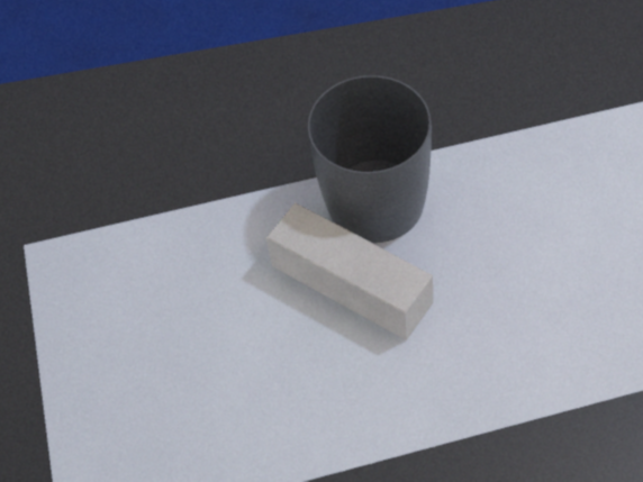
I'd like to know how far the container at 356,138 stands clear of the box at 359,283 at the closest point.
0.4 inches

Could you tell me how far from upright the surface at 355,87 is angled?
0°

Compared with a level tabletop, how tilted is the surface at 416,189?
87°

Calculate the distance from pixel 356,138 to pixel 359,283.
4.4 inches

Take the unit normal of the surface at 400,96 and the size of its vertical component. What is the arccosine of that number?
90°

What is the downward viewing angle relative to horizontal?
57°

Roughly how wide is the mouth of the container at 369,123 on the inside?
2.8 inches

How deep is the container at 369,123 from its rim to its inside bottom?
3.1 inches

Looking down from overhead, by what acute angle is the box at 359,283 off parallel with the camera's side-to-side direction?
35°

